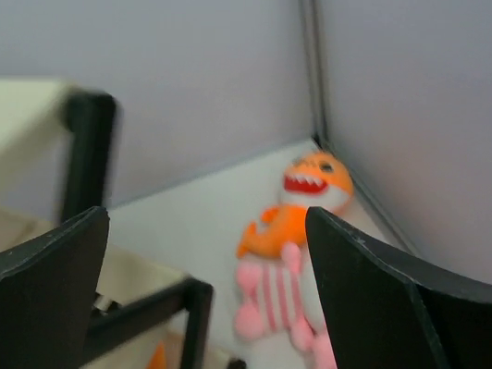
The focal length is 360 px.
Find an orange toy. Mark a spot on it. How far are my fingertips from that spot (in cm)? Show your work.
Where the fingertips would meet: at (206, 214), depth ≈ 14.9 cm
Orange toy: at (317, 180), depth ≈ 56.2 cm
Ahead = object depth - fingertip depth = 56.2 - 14.9 = 41.3 cm
Right of the fingertips ≈ 16.2 cm
Down from the fingertips ≈ 0.4 cm
Straight-line distance = sqrt(ahead^2 + right^2 + down^2) = sqrt(41.3^2 + 16.2^2 + 0.4^2) = 44.4 cm
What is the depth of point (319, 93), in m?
0.738
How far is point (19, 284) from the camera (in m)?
0.080
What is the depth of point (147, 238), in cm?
69.3
